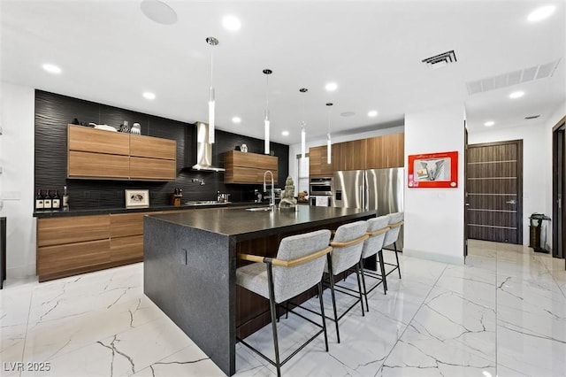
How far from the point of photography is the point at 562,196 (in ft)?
12.5

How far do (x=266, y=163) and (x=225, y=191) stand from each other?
1250mm

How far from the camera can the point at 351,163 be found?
17.3 feet

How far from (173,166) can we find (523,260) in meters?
6.19

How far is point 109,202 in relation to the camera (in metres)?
3.99

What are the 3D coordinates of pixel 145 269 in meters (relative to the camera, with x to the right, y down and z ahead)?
(-1.47, 0.86, 2.57)

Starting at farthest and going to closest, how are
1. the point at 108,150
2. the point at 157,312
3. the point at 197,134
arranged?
the point at 197,134 → the point at 108,150 → the point at 157,312

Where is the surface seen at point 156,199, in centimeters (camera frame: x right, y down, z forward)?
(-239, 21, 454)

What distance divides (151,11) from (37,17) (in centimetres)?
97

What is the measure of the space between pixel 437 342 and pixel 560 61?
125 inches

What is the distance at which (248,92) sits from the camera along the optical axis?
3420 mm

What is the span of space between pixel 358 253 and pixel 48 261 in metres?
3.72

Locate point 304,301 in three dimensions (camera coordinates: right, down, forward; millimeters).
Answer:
(225, 1171, 2498)

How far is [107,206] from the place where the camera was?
3955 millimetres

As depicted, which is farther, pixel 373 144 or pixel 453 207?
pixel 373 144

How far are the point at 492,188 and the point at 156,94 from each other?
6.92 metres

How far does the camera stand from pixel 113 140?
3721mm

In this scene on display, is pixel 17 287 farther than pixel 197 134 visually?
No

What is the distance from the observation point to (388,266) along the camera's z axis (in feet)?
12.1

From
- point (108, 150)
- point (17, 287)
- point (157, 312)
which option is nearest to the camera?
point (157, 312)

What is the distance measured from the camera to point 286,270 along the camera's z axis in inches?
56.7

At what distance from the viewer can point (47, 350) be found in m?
1.73

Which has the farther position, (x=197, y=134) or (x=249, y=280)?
(x=197, y=134)
